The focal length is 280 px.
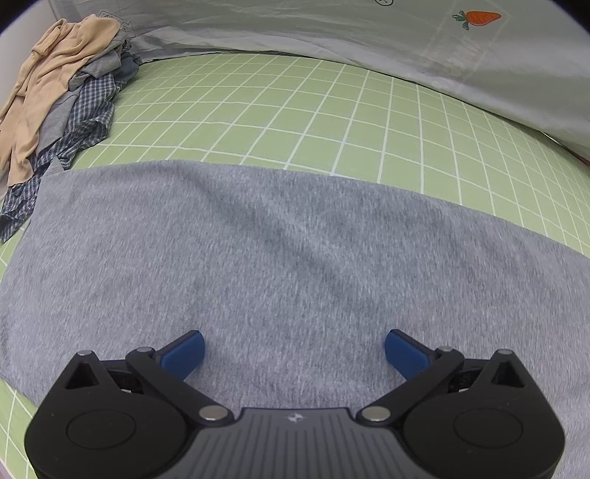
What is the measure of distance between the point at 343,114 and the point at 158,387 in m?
0.293

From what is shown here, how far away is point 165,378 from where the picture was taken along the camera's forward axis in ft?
0.242

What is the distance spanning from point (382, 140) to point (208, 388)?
0.256 metres

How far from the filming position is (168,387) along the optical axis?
0.229ft

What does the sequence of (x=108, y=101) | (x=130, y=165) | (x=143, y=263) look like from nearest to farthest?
1. (x=143, y=263)
2. (x=130, y=165)
3. (x=108, y=101)

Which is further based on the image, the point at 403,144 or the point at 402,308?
the point at 403,144

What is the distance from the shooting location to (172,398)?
0.065 metres

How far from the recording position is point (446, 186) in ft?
0.699

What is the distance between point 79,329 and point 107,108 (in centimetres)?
34.5

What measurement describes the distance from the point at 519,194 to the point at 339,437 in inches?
12.09

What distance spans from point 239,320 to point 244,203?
0.257 feet

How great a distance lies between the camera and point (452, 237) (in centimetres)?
17.7

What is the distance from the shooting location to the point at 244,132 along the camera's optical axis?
24.5 cm

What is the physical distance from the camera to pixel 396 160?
227 millimetres

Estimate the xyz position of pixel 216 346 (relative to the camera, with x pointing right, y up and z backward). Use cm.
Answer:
(-4.3, -4.3, -14.4)

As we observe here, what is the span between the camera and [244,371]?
0.138m

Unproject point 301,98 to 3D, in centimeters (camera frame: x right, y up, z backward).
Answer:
(0.8, 19.9, -27.8)

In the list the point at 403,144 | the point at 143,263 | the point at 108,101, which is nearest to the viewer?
the point at 143,263

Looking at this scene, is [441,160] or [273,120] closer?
[441,160]

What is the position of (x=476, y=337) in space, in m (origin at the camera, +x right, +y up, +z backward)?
(0.119, -0.045, -0.148)

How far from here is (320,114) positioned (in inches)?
10.24

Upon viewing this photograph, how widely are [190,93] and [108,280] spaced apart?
279 millimetres

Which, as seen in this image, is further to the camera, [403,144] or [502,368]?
[403,144]
